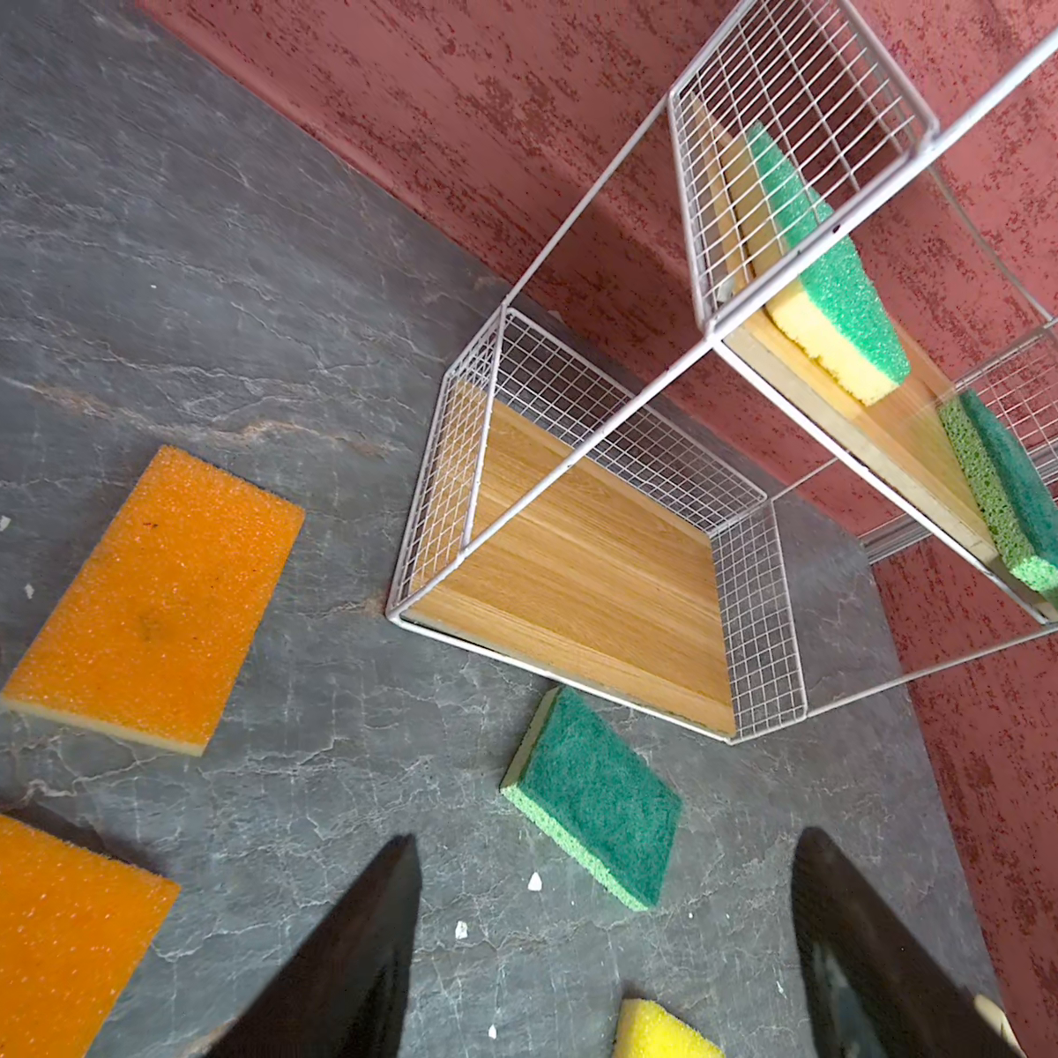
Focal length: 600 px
Prompt: If the orange sponge at <133, 659> were spun around to face directly away from the rectangular green sponge at <580, 780>, which side of the picture would it be facing, right or left?
Response: Left

Prompt: Suppose an object were set at the exact midpoint of the rectangular green sponge at <580, 780> and the orange sponge at <133, 659>. Would it show up left of the rectangular green sponge at <580, 780> in the image?
Response: Yes

Prompt: If the two objects were actually the same size, which would look smaller in the image, the rectangular green sponge at <580, 780> or the orange sponge at <133, 659>?
Response: The rectangular green sponge

